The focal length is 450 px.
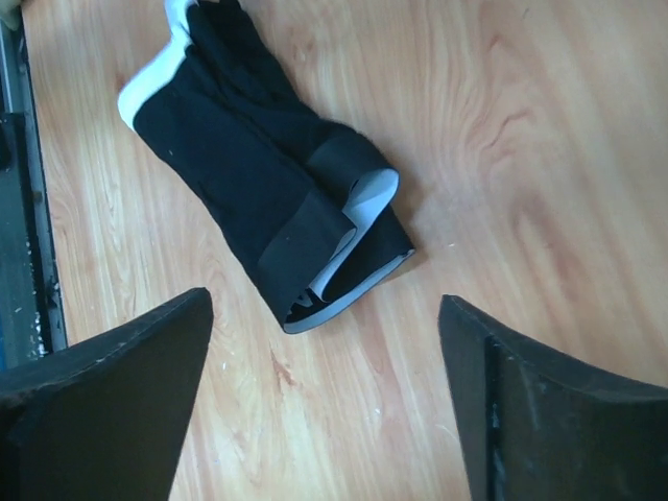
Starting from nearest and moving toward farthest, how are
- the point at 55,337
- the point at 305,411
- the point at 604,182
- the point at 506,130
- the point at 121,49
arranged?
the point at 604,182 < the point at 506,130 < the point at 305,411 < the point at 121,49 < the point at 55,337

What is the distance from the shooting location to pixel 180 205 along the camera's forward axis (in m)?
0.32

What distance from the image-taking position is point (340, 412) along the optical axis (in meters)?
0.24

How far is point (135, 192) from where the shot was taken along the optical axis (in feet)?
1.11

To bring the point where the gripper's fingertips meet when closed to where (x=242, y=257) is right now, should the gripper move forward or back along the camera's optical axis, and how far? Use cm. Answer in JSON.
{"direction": "forward", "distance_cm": 8.8}

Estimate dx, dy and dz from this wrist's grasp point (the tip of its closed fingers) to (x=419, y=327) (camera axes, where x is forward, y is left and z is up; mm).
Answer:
(77, -46, -22)

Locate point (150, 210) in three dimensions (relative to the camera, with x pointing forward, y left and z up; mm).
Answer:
(330, 134, 30)

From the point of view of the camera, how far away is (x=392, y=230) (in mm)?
219

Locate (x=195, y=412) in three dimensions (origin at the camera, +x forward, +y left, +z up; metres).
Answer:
(0.297, 0.091, -0.107)

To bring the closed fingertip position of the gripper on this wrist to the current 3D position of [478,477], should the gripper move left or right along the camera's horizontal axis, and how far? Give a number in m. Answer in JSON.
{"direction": "right", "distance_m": 0.034}

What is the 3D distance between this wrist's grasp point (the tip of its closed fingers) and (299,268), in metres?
0.07

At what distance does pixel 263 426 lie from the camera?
26.9 cm

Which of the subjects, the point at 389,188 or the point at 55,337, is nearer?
the point at 389,188

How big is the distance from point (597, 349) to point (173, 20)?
295 millimetres

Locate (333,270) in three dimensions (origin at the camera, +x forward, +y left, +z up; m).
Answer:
(0.218, 0.000, -0.010)

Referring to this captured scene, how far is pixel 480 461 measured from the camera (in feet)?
0.30

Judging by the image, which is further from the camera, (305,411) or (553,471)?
(305,411)

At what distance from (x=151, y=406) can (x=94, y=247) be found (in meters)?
0.30

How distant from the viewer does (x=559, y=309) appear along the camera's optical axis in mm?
195

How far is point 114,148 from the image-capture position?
0.35 metres

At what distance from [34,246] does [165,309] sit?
363 millimetres

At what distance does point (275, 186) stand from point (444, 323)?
13.2 centimetres

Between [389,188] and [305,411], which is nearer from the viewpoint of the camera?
[389,188]

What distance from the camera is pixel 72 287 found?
14.56 inches

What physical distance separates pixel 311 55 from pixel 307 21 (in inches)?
0.91

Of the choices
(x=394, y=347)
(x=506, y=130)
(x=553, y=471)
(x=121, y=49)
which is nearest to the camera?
(x=553, y=471)

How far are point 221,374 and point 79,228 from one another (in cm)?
18.7
